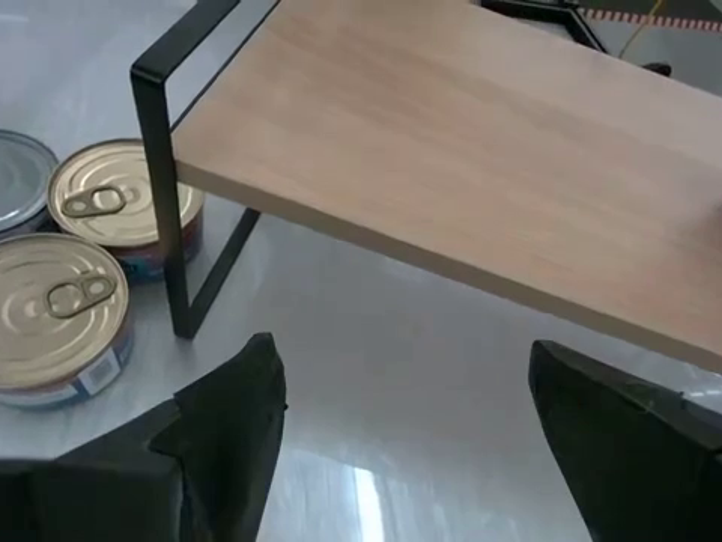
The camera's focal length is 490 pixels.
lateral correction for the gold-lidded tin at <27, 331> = left
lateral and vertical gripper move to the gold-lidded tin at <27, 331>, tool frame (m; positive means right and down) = [-0.175, 0.052]
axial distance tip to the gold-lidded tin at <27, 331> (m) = 0.112
